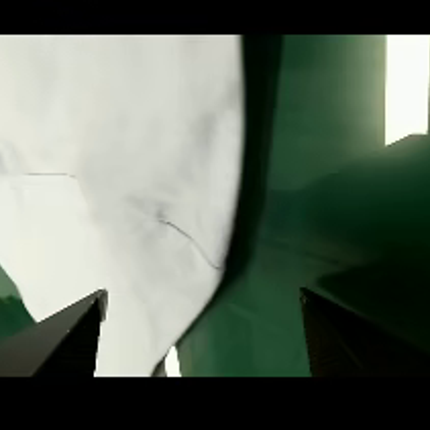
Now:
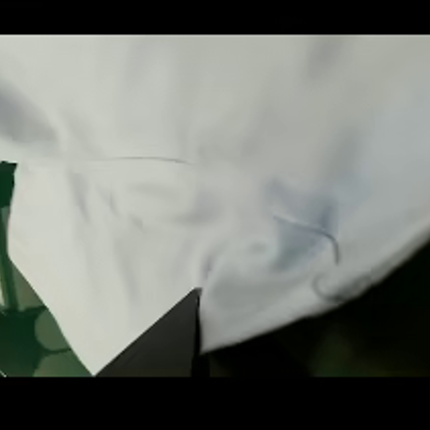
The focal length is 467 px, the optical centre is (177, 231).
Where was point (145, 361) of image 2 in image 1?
on the gripper
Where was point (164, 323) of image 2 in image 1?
on the gripper
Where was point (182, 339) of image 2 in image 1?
on the gripper
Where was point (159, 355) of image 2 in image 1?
on the gripper
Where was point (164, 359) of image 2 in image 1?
on the gripper
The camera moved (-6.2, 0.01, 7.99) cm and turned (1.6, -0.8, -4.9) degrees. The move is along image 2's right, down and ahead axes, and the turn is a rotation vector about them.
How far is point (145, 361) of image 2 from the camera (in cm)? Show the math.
Same point in image 1: it moves with the camera, so can't triangulate
Depth ≈ 11.0 cm
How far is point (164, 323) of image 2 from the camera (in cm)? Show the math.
Same point in image 1: it moves with the camera, so can't triangulate
Depth ≈ 13.4 cm
